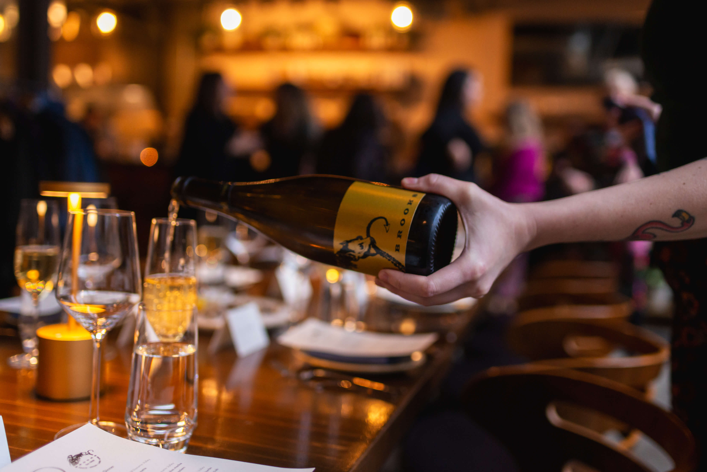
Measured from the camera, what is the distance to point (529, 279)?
9.34 ft

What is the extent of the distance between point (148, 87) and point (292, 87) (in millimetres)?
4336

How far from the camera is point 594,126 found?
14.0 feet

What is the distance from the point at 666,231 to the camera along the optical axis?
0.69 meters

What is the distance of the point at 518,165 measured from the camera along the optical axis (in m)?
4.03

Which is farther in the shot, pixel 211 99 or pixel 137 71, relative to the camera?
pixel 137 71

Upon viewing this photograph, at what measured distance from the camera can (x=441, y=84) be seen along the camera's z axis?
606 cm

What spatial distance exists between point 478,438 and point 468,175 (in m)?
2.57

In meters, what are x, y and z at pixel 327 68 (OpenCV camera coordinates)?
(-0.31, -1.98, 6.68)

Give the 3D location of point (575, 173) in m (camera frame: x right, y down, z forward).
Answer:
(1.31, -0.37, 3.32)

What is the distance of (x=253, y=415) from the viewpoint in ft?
2.33

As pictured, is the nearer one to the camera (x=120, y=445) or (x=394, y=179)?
(x=120, y=445)

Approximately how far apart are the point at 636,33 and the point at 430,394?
665 cm

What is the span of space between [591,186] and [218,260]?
2526mm

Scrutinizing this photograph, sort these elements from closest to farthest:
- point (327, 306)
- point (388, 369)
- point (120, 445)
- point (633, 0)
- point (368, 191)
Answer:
point (120, 445), point (368, 191), point (388, 369), point (327, 306), point (633, 0)

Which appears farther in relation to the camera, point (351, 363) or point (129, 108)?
point (129, 108)

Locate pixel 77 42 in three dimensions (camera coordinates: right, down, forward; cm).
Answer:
(-339, -237, 689)

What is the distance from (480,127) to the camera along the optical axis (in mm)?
6402

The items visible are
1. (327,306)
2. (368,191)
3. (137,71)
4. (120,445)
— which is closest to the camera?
(120,445)

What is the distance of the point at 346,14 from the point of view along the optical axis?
21.7 ft

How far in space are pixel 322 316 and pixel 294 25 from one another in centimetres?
618

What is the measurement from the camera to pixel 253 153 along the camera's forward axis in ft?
14.0

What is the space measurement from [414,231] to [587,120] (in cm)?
616
